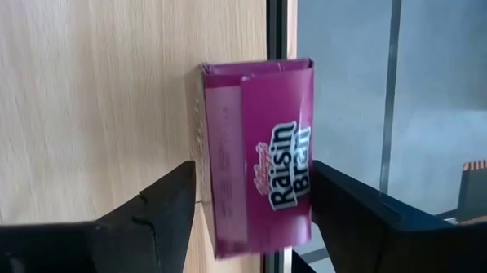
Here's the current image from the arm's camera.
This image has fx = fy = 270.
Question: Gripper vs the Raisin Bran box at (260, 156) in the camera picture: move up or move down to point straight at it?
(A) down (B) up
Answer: (B) up

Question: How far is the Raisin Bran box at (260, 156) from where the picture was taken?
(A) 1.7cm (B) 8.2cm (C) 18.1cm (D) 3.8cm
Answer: (B) 8.2cm

